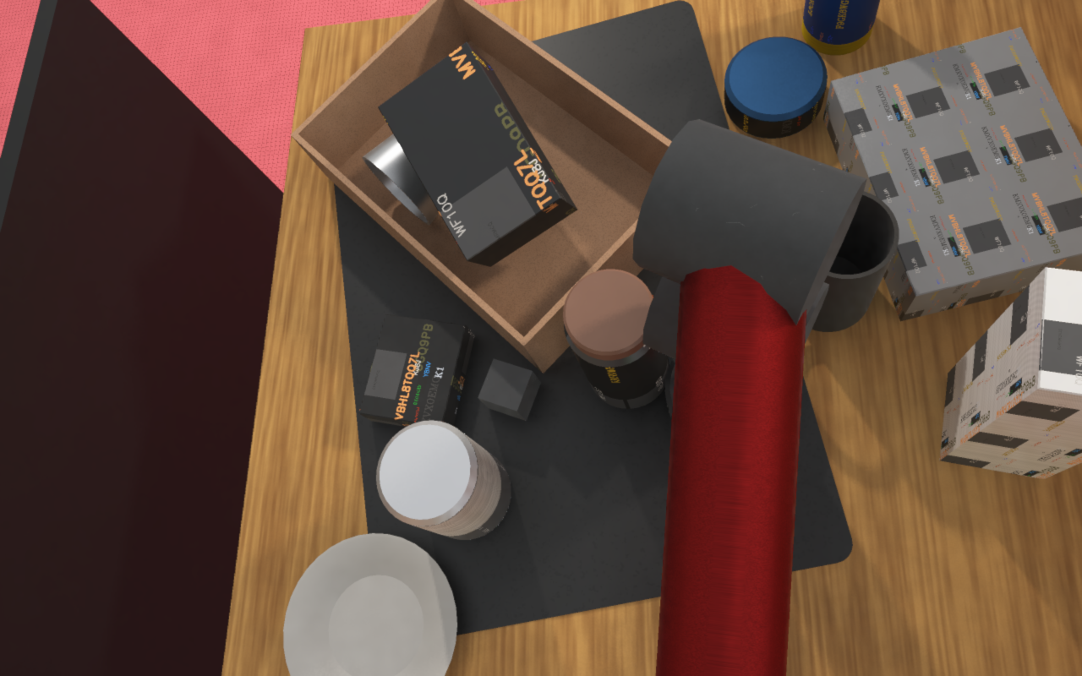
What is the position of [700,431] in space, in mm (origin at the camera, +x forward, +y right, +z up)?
(367, 70, -41)

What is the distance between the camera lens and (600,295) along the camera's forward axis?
55.9 cm

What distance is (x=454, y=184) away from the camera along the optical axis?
0.644 m

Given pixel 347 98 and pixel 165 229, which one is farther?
pixel 165 229

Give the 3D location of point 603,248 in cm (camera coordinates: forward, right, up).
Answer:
(72.4, 5.5, 7.8)

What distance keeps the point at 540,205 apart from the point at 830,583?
1.148ft

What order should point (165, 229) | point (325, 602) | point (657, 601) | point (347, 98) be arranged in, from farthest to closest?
point (165, 229), point (347, 98), point (325, 602), point (657, 601)

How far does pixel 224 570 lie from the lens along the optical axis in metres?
1.046

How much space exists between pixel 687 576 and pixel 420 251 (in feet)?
1.283

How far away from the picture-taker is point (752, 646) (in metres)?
0.356

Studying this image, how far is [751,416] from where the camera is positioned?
14.15 inches

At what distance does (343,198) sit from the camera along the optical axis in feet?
2.616

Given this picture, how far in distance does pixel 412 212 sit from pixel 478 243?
15.5cm

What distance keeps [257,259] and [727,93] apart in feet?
2.351

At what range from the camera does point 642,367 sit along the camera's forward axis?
58.2 cm

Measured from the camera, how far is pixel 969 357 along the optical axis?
1.898 ft

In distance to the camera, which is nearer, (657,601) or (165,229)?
(657,601)
